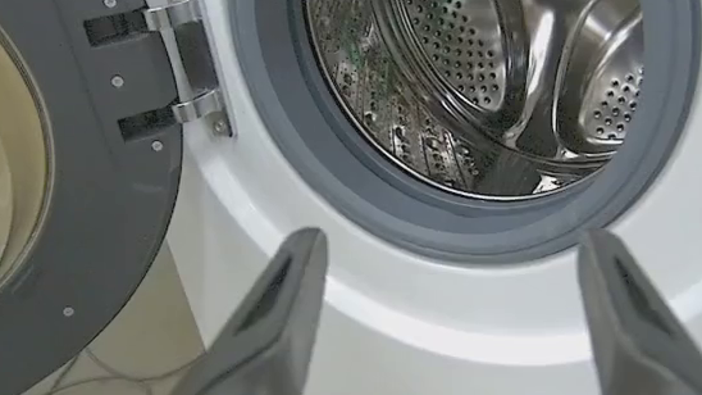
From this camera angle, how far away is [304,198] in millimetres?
548

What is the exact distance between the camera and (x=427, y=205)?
0.53m

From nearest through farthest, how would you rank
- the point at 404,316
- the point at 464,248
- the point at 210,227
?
the point at 464,248 < the point at 404,316 < the point at 210,227

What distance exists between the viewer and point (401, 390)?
1.850 ft

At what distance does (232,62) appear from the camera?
1.708 feet

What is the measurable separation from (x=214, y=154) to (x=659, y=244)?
373 mm

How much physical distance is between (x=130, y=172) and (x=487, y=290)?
29.1 centimetres

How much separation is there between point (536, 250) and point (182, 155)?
0.30m

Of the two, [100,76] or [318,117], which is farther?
[318,117]

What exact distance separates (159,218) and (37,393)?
1.880 feet

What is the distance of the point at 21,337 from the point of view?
0.52m

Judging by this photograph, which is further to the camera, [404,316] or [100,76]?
[404,316]

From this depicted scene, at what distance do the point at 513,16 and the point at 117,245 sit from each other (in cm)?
51.0

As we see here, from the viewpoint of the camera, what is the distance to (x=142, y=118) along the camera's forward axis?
0.52 meters

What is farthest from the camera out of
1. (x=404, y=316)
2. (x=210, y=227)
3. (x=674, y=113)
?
(x=210, y=227)

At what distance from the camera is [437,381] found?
53.4 centimetres

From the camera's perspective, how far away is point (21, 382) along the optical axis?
0.54 m

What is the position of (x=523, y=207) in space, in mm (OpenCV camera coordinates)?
(133, 7, 472)

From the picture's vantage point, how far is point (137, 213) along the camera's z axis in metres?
0.53

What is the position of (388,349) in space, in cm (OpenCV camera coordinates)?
(3.4, 13.2, 54.8)

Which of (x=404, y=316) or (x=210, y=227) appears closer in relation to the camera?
(x=404, y=316)

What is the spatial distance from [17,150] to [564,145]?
23.57 inches

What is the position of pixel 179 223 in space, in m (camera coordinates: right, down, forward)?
(-0.159, 0.025, 0.626)
